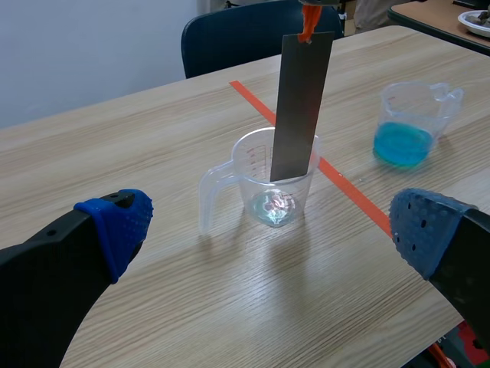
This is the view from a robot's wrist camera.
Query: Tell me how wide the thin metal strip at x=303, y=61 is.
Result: 38 mm
